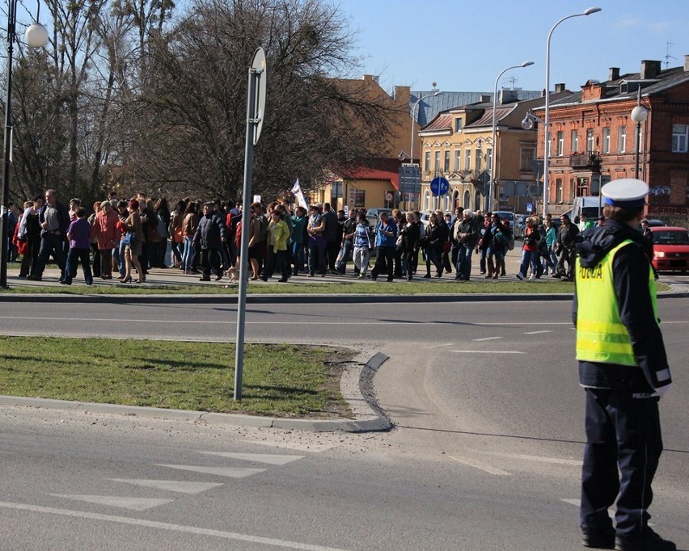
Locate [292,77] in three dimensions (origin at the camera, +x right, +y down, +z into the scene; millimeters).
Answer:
(-1793, -6825, 36375)

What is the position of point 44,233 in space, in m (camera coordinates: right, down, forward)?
(-6.44, -0.91, 22.73)

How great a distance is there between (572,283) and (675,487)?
2035 centimetres

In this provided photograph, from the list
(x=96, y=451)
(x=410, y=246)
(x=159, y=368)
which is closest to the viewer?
(x=96, y=451)

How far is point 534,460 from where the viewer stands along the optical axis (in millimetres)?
7844

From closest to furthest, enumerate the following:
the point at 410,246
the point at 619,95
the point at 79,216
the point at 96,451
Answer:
the point at 96,451, the point at 79,216, the point at 410,246, the point at 619,95

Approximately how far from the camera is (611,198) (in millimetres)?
5605

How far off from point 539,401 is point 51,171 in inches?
1454

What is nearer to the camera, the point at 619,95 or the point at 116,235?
the point at 116,235

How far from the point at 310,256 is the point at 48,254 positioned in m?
6.66

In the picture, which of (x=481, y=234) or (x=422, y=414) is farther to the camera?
(x=481, y=234)

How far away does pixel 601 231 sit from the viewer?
18.3 feet

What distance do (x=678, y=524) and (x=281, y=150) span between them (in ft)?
101

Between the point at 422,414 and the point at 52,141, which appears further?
the point at 52,141

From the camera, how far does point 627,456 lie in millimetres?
5438

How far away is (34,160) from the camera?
4303 centimetres

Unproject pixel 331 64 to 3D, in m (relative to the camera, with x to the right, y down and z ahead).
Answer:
(-0.44, -7.47, 37.38)

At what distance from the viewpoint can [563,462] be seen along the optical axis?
7820 millimetres

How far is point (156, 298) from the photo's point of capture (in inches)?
801

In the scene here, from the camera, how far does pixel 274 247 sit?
24438mm

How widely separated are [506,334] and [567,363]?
122 inches

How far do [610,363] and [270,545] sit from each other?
78.9 inches

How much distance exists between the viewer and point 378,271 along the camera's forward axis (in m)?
26.2
